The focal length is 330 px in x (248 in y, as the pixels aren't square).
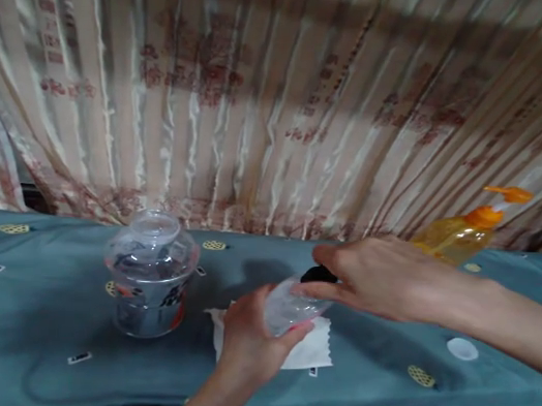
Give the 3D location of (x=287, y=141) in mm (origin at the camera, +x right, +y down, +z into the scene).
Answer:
(39, -208, 913)

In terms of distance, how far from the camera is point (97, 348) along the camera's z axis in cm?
34.6

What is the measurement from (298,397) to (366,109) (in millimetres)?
843

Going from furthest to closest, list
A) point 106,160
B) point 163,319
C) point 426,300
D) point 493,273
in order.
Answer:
point 106,160
point 493,273
point 163,319
point 426,300

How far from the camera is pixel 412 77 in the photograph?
0.86m

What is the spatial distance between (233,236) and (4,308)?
0.36 meters

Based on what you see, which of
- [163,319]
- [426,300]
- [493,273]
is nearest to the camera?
[426,300]

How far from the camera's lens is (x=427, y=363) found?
44.9cm

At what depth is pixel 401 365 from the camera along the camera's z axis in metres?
0.44

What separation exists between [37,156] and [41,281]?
683 mm

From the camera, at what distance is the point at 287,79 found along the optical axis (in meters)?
0.82

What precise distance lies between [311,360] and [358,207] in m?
0.72

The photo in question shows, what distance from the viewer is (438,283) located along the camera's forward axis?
0.21 m

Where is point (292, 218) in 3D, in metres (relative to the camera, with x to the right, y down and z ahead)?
(0.065, 0.066, 1.027)

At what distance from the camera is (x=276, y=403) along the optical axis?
34.0 centimetres

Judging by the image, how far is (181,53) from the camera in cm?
74.7

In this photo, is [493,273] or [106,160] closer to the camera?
[493,273]

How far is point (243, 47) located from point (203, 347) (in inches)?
30.66

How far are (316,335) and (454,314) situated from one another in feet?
0.95

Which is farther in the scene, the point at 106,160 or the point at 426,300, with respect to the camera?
the point at 106,160

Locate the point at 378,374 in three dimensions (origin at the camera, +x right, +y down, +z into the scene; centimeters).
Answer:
(14.5, 30.4, 41.5)

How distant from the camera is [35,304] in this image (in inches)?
14.90
